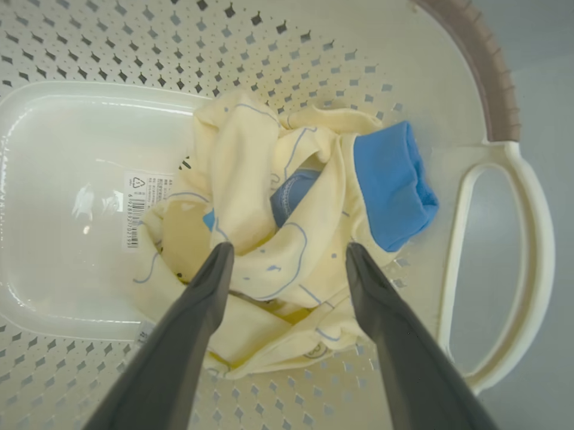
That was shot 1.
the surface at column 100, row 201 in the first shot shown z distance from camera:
232 mm
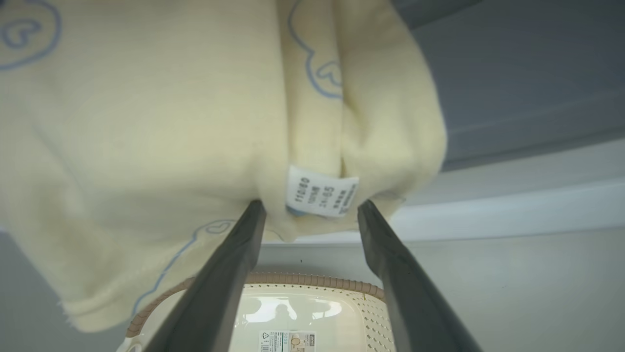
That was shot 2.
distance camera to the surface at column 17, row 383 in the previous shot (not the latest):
181 mm
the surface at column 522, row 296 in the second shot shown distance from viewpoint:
409 mm
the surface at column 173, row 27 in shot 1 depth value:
143 mm
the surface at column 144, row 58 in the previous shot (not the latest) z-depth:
174 mm
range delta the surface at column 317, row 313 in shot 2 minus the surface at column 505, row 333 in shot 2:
-87 mm
